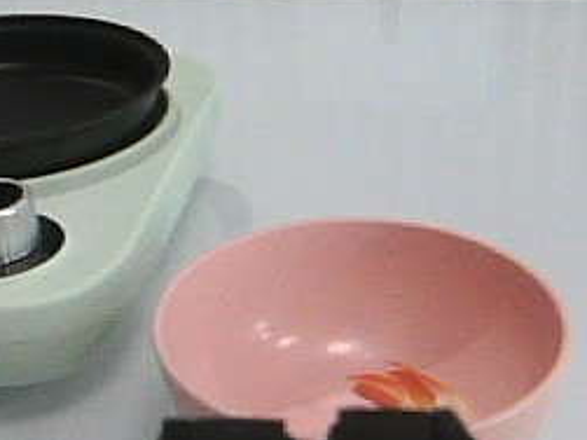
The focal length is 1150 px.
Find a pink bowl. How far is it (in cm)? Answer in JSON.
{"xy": [286, 312], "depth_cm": 42.0}
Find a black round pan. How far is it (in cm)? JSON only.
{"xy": [17, 94], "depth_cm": 55.8}
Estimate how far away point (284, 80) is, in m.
0.73
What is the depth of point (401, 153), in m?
0.63
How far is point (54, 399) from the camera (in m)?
0.43
